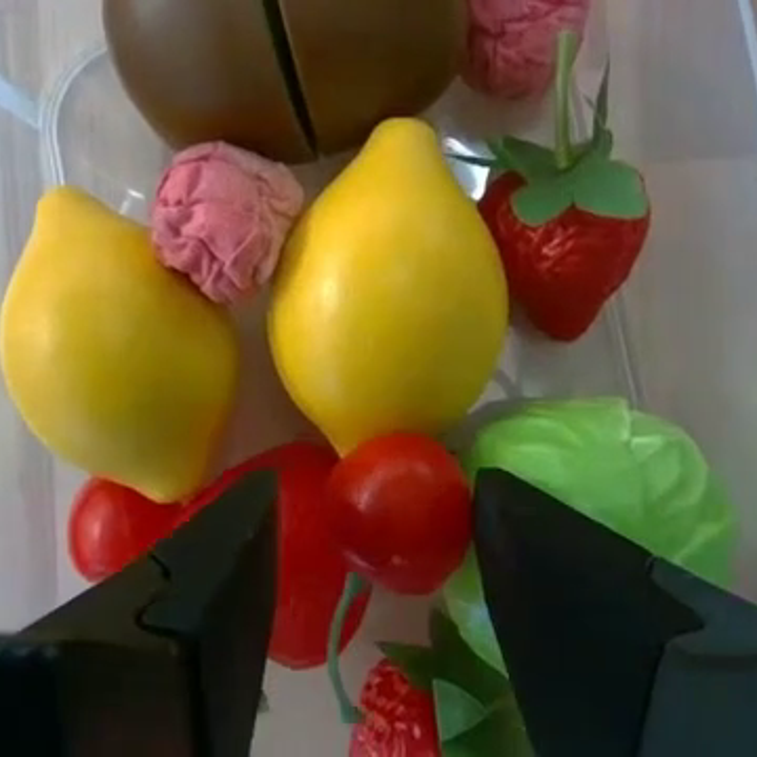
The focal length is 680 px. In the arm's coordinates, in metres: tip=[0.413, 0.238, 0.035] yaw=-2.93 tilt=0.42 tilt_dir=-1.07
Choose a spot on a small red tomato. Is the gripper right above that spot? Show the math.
Small red tomato: pixel (398, 505)
Where the gripper would land: (392, 504)
Offset right in the picture ≈ 0.001 m
Offset up in the picture ≈ 0.002 m
Picture right, in the arm's axes = (cos(yaw), sin(yaw)) = (cos(-2.93), sin(-2.93)) = (-0.978, -0.210)
Picture up, in the arm's axes = (-sin(yaw), cos(yaw)) = (0.210, -0.978)
Move = offset right * picture right + offset up * picture up = 0.001 * (-0.978, -0.210) + 0.002 * (0.210, -0.978) = (-0.001, -0.002) m
Target = tip + move = (0.413, 0.238) + (-0.001, -0.002) = (0.412, 0.236) m
Distance to move = sqrt((-0.001)^2 + (-0.002)^2) = 0.002 m
Lined up (within 0.02 m)? 0.002 < 0.02, so yes
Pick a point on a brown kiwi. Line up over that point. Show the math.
Brown kiwi: pixel (284, 66)
Where the gripper would land: (392, 504)
Offset right in the picture ≈ -0.016 m
Offset up in the picture ≈ 0.071 m
Picture right, in the arm's axes = (cos(yaw), sin(yaw)) = (cos(-2.93), sin(-2.93)) = (-0.978, -0.210)
Picture up, in the arm's axes = (-sin(yaw), cos(yaw)) = (0.210, -0.978)
Move = offset right * picture right + offset up * picture up = -0.016 * (-0.978, -0.210) + 0.071 * (0.210, -0.978) = (0.031, -0.066) m
Target = tip + move = (0.413, 0.238) + (0.031, -0.066) = (0.444, 0.172) m
Distance to move = sqrt(0.031^2 + (-0.066)^2) = 0.073 m
Lined up to begin with (within 0.02 m)? 0.073 >= 0.02, so no
